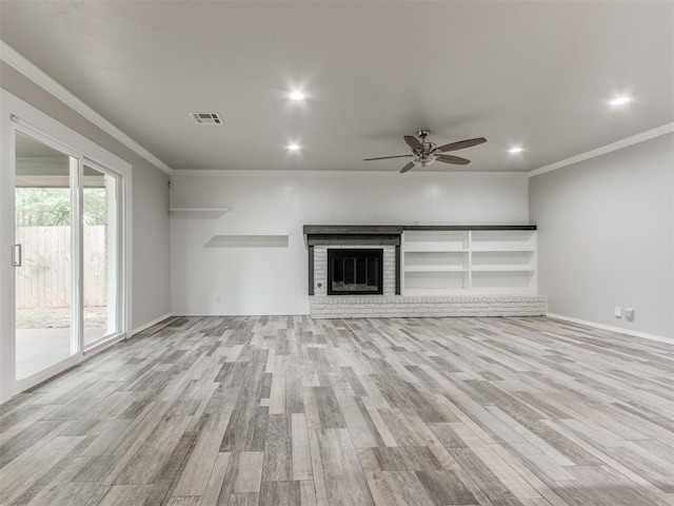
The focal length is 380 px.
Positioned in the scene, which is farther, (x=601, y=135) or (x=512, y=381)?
(x=601, y=135)

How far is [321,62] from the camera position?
118 inches

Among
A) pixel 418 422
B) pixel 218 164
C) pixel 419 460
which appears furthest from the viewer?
pixel 218 164

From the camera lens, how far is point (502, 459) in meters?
1.95

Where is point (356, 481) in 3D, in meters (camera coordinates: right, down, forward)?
(0.09, 1.05, 1.75)

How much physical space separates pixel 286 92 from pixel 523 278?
5902 mm

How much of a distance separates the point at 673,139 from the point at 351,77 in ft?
13.6

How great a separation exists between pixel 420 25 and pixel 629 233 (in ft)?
14.8

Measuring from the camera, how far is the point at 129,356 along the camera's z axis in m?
4.05

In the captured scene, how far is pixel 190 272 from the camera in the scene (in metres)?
6.91

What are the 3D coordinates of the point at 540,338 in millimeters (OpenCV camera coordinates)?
(2640, 1112, 4898)

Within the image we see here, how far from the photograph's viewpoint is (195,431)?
7.39 ft

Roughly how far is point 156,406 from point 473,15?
11.0 ft

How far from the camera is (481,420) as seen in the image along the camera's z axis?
242 centimetres

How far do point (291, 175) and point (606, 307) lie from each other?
551cm

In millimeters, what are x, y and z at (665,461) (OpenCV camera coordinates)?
(1670, 1059, 1925)

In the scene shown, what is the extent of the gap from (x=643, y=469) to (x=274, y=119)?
4187 millimetres

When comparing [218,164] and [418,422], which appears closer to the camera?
[418,422]

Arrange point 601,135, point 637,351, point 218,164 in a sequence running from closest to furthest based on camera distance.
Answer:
1. point 637,351
2. point 601,135
3. point 218,164

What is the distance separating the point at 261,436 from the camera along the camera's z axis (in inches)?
86.2

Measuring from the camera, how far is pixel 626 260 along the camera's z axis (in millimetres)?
5207

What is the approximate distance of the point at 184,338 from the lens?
4.94 metres
